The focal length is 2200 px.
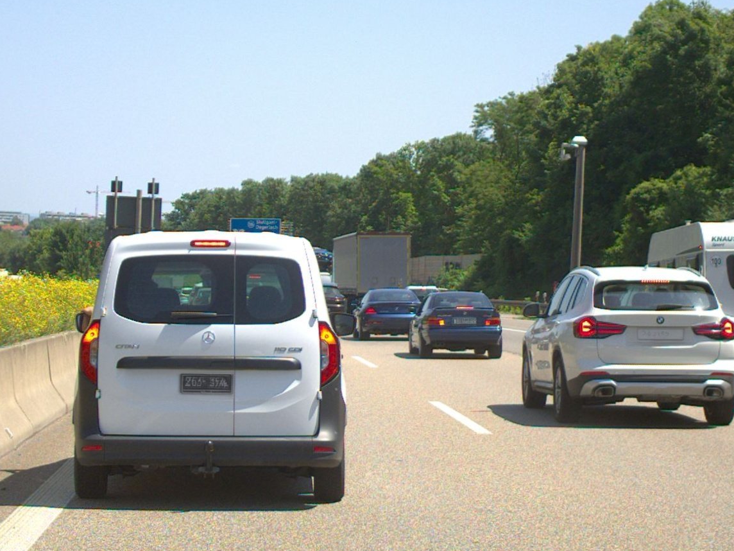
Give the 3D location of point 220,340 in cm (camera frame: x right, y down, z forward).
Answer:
(-91, 39, 1355)

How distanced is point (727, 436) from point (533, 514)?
793 cm

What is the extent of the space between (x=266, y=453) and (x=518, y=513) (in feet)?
6.08

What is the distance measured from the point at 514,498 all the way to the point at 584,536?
223 cm

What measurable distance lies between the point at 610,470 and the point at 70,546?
6.55 m

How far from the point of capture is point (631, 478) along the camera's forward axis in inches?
672

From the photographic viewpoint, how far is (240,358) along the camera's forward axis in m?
13.6

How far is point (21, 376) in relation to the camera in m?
19.8

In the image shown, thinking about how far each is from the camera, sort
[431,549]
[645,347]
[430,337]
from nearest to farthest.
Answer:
1. [431,549]
2. [645,347]
3. [430,337]

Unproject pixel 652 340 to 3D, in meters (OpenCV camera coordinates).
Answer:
(2.89, 0.65, 22.35)

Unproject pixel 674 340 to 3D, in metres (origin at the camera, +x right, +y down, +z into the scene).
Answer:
(3.10, 0.66, 22.33)

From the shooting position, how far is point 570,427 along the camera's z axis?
22770mm

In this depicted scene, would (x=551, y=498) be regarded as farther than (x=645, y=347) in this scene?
No

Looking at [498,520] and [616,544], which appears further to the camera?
[498,520]

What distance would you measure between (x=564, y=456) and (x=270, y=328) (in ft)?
20.1

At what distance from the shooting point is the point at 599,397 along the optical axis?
22.7 metres

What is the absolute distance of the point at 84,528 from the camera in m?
13.0

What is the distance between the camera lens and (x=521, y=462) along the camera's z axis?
18.3 metres

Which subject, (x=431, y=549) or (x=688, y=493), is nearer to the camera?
(x=431, y=549)

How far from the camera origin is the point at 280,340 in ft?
44.7

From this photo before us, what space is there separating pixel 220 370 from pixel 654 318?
9.60m

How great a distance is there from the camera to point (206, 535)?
12.8m

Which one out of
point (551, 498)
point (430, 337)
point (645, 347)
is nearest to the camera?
point (551, 498)
